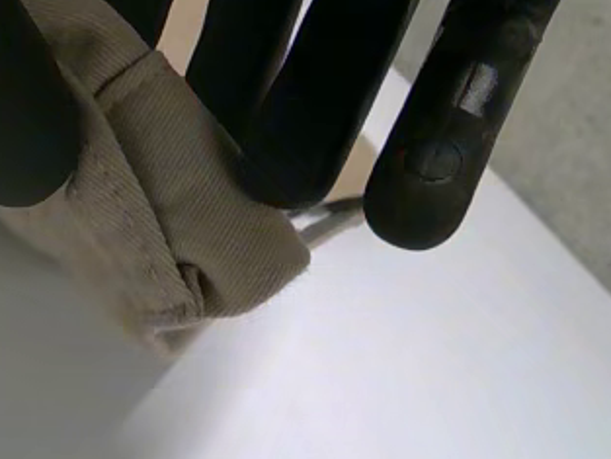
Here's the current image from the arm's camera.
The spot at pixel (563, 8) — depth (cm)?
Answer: roughly 66.2 cm
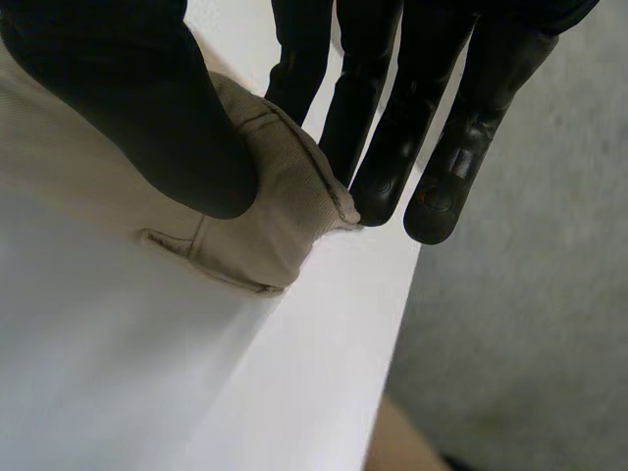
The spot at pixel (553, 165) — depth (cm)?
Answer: roughly 59.3 cm
